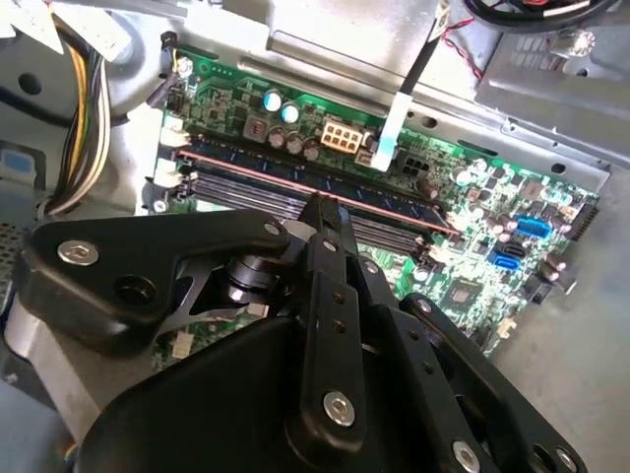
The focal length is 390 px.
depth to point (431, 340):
10.8 cm.
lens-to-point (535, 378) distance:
24.0 cm.
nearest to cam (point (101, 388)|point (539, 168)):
Point (101, 388).
